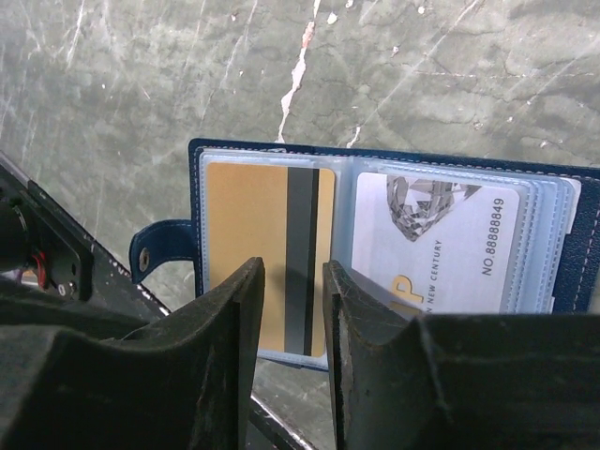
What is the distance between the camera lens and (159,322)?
8.6 centimetres

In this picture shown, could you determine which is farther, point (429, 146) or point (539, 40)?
point (429, 146)

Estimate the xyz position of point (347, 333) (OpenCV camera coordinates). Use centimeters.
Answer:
(0.8, 2.2, 7.4)

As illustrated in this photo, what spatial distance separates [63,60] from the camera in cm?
26.6

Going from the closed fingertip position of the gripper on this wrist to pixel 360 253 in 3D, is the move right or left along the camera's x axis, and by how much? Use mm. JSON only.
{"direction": "right", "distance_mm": 23}

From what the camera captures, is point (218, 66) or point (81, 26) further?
point (81, 26)

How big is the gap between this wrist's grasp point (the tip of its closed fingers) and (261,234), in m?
0.022

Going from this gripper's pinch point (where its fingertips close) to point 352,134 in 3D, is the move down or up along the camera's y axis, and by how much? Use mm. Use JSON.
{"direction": "up", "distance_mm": 52}

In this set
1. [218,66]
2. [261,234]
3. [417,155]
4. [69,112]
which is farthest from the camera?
[69,112]

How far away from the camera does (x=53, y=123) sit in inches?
11.50

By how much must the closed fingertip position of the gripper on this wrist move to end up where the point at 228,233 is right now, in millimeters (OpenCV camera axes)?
(-32, -12, 14)

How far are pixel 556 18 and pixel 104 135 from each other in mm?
259

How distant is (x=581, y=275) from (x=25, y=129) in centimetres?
40.6

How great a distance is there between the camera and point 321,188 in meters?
0.144

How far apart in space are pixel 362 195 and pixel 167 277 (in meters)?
0.161

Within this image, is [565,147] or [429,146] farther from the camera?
[429,146]

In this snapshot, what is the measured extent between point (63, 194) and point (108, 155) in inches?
3.42

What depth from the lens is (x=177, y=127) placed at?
0.685ft

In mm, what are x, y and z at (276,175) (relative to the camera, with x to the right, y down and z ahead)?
(-13, -19, 149)

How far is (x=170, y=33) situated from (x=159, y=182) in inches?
3.34

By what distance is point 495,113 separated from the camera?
0.120m

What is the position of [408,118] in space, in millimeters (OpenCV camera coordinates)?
(37, -38, 136)

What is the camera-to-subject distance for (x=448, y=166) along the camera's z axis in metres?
0.121

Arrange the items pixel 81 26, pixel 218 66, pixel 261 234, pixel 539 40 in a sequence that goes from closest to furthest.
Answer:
pixel 539 40
pixel 261 234
pixel 218 66
pixel 81 26

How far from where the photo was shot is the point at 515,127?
0.117 metres

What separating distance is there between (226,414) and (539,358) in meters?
0.066

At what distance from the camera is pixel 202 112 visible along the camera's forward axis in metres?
0.195
